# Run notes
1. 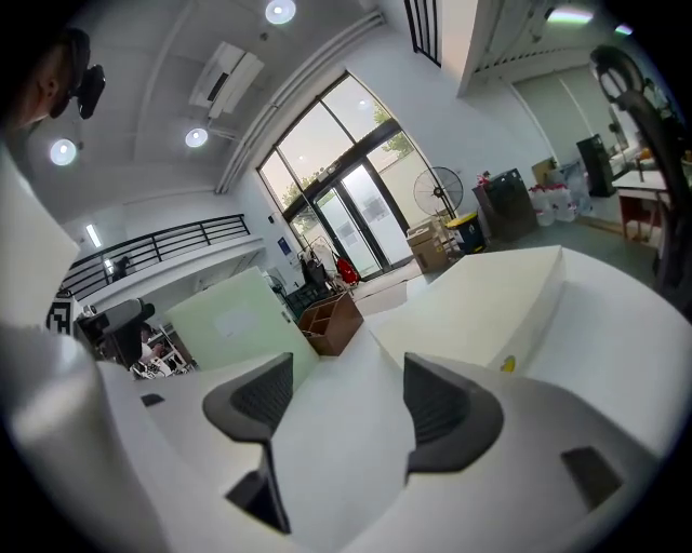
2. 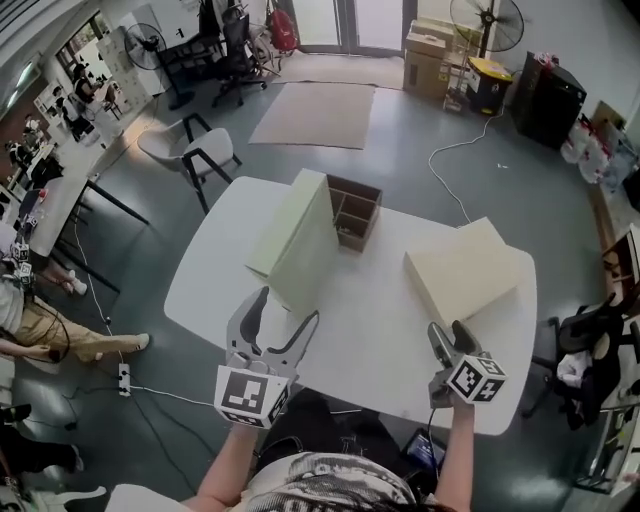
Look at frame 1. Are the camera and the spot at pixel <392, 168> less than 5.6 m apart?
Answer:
Yes
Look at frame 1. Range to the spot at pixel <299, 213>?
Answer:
3.98 m
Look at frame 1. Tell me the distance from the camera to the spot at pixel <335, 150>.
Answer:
3.03 m
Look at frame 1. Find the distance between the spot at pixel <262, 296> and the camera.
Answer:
0.39 m
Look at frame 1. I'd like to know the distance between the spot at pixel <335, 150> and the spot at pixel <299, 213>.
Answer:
1.77 m
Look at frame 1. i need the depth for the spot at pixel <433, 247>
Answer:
2.27 m
